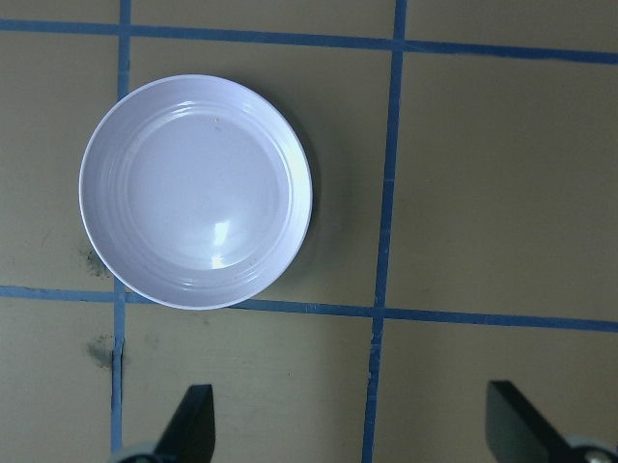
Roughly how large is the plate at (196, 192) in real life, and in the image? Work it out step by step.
True span ≈ 20.1 cm
Edge pixels: (195, 74), (195, 309)
Span in the image = 309 − 74 = 235 px
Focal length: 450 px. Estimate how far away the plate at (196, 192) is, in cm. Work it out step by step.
Distance from the camera = focal length × true span / span in the image = 450 × 20.1 / 235 = 38.5 cm
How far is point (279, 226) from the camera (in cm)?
40.4
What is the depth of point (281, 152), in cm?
39.6
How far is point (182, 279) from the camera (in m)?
0.408
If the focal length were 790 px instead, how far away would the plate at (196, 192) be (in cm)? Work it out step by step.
Distance from the camera = focal length × true span / span in the image = 790 × 20.1 / 235 = 67.6 cm
